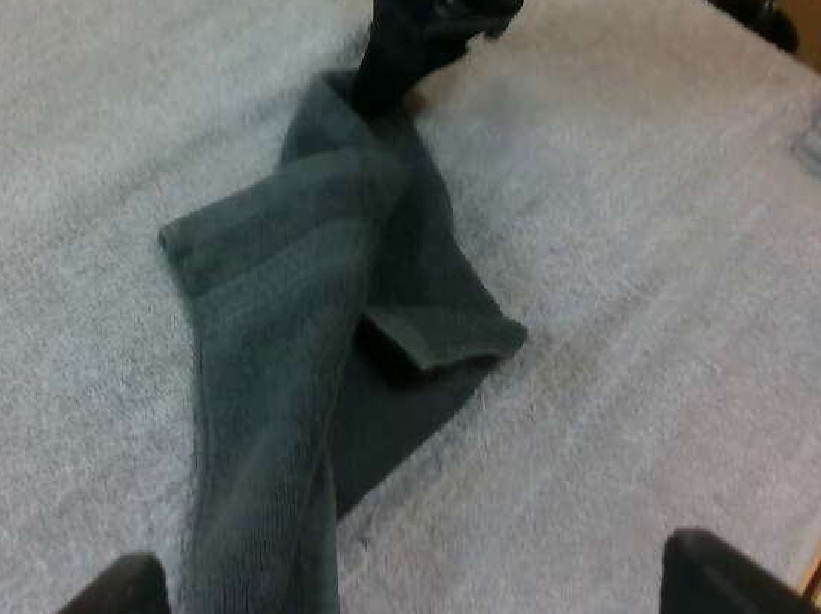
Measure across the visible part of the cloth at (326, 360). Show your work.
True size ≈ 14.6 cm
Edges: (196, 367), (514, 350)
Size in pixels = √((514 - 196)² + (367 - 350)²) = 318 px
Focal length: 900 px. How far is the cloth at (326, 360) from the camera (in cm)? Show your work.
Depth = focal length × true size / size in pixels = 900 × 14.6 / 318 = 41.3 cm
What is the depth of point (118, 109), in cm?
45.9
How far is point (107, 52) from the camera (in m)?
0.476
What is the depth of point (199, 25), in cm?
49.5
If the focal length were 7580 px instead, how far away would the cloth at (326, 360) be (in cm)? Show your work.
Depth = focal length × true size / size in pixels = 7580 × 14.6 / 318 = 348.0 cm
